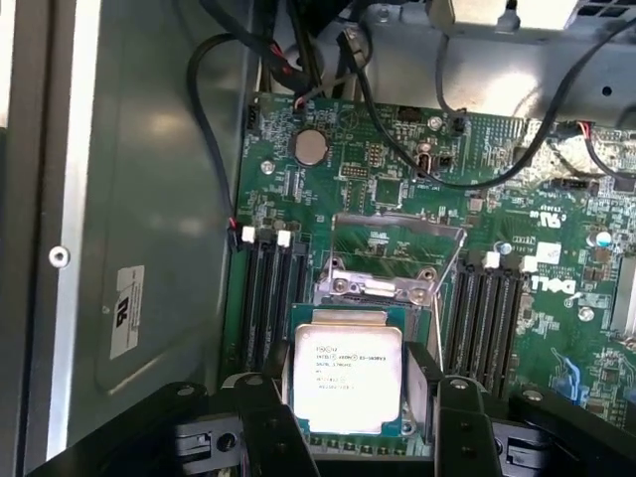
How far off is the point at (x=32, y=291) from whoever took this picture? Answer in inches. Approximately 3.5 in
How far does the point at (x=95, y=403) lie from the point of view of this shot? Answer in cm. Approximately 12.1 cm
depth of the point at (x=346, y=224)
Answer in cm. Approximately 23.3 cm
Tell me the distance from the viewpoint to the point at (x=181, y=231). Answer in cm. Approximately 17.0 cm
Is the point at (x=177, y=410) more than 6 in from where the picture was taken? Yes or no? No
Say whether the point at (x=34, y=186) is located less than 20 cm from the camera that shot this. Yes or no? Yes
